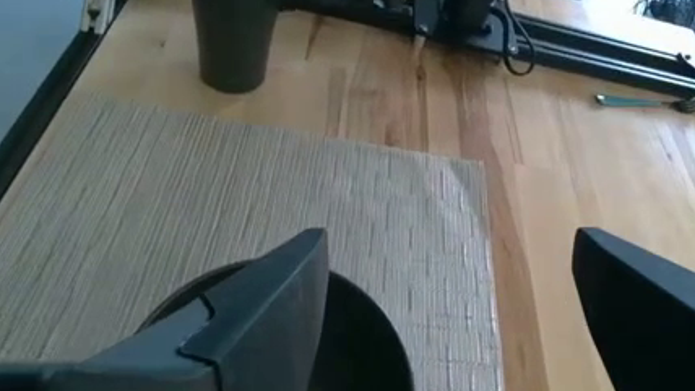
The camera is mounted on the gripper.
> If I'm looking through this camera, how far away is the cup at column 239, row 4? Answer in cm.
43.3
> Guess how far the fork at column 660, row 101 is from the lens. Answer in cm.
63.5
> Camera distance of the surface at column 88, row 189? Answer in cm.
41.9
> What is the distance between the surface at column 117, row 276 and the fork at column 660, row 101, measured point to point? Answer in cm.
64.3
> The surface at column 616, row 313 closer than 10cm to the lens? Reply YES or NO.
YES
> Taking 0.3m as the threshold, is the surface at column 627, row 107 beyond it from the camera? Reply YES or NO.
YES
